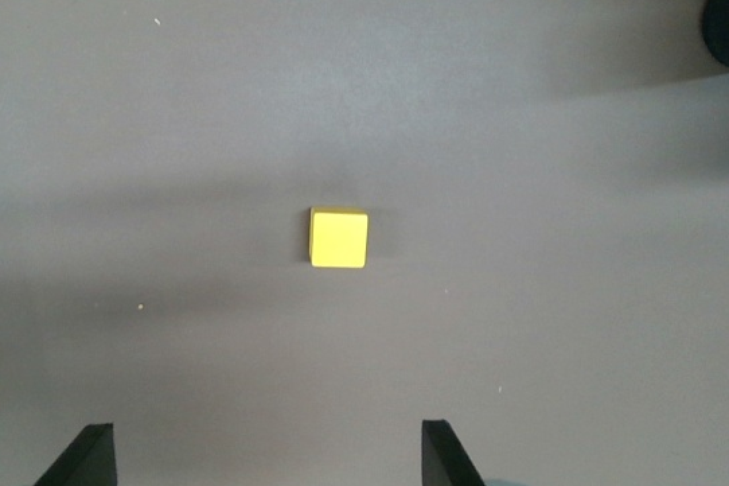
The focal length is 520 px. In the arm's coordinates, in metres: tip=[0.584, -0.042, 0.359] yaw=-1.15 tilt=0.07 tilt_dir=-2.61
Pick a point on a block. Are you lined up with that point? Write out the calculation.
Block: at (339, 237)
Going straight down, the gripper lands at: (285, 233)
Gap right in the image ≈ 0.050 m
Gap up in the image ≈ 0.003 m
Image right, in the arm's axes = (cos(yaw), sin(yaw)) = (cos(-1.15), sin(-1.15)) = (0.408, -0.913)
Image up, in the arm's axes = (-sin(yaw), cos(yaw)) = (0.913, 0.408)
Move = gap right × image right + gap up × image up = 0.050 × (0.408, -0.913) + 0.003 × (0.913, 0.408) = (0.023, -0.044) m
New position = tip + move = (0.584, -0.042) + (0.023, -0.044) = (0.607, -0.086) m
Distance to move = √(0.023² + (-0.044)²) = 0.050 m
Lined up (within 0.02 m)? 0.050 ≥ 0.02, so no
